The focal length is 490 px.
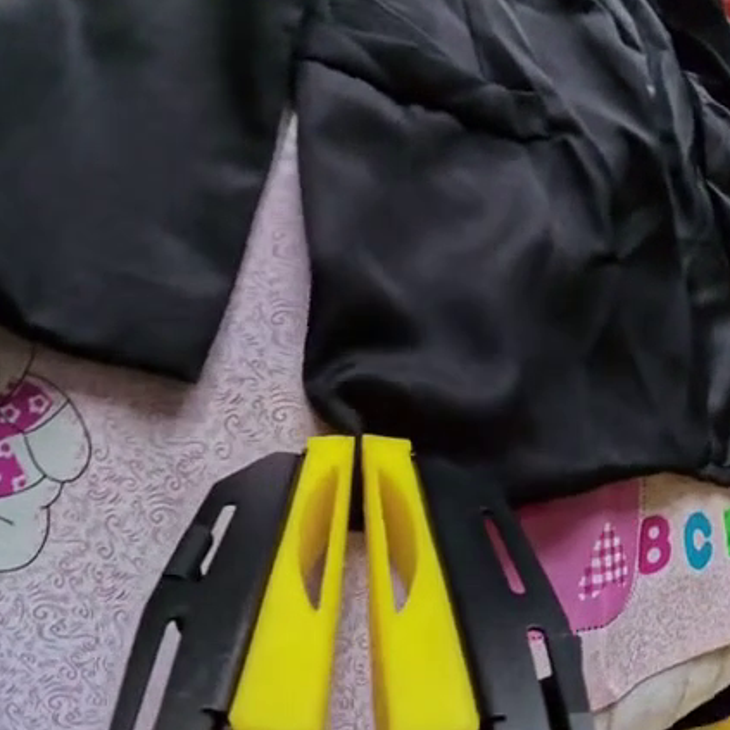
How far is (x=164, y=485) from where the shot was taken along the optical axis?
0.178 meters

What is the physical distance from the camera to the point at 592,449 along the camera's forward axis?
0.242 m

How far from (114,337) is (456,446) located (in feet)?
0.493

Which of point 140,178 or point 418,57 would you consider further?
point 418,57

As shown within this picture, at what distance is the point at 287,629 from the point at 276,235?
6.84 inches

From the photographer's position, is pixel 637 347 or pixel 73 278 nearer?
pixel 73 278

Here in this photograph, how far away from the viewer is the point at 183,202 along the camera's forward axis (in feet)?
0.637

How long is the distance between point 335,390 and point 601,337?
16.9 cm

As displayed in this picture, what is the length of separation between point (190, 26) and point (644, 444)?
13.28 inches

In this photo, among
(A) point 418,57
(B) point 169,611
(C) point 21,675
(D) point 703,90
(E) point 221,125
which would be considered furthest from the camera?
(D) point 703,90

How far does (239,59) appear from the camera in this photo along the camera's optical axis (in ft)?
0.697

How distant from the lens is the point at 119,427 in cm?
18.0

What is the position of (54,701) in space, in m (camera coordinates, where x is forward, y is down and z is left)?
(0.140, 0.133, 0.128)

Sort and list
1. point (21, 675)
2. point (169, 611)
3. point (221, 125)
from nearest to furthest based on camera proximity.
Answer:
point (169, 611)
point (21, 675)
point (221, 125)

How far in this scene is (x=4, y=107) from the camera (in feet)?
0.470

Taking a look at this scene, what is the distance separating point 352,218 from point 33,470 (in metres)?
0.174

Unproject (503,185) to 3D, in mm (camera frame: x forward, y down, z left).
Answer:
(269, -105, -79)

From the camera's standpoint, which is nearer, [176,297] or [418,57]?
[176,297]

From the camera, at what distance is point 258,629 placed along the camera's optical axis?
0.068 m

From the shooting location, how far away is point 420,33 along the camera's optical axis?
0.901ft

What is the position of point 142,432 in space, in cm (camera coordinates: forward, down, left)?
(18.2, 2.5, 9.0)

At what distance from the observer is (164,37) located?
7.97 inches

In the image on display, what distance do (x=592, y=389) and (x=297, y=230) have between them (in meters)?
0.177
